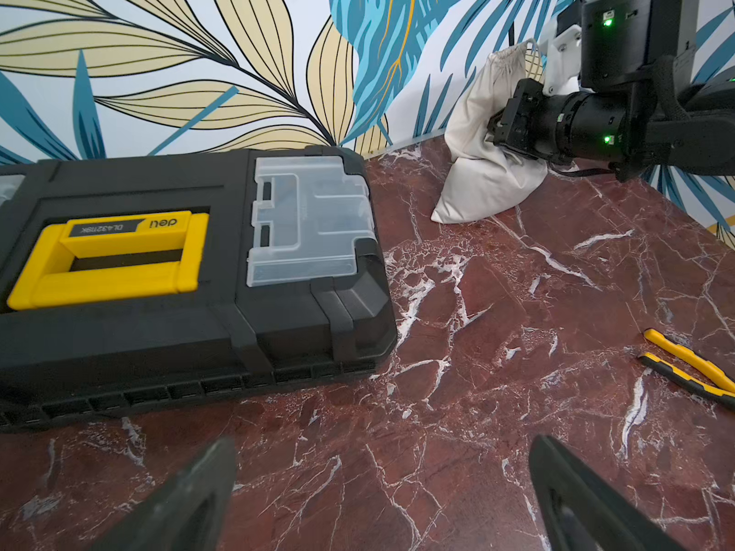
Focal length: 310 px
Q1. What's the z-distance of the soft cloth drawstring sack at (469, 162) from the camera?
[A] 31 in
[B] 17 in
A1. [B] 17 in

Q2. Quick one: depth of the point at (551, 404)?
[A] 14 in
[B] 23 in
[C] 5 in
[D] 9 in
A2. [A] 14 in

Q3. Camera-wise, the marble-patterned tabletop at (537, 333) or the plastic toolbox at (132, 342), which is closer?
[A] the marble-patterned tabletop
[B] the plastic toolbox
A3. [B] the plastic toolbox

